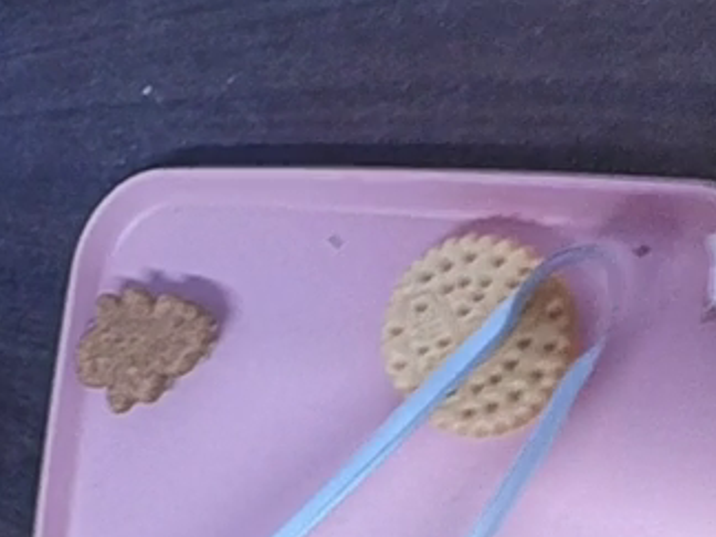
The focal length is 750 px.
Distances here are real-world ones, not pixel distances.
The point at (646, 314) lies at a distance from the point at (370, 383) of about 73 millimeters.
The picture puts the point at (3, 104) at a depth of 298 millimeters.
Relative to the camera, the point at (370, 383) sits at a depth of 196 millimeters.
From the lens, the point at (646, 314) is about 167 millimeters away.
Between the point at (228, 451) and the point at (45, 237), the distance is 120 millimeters.
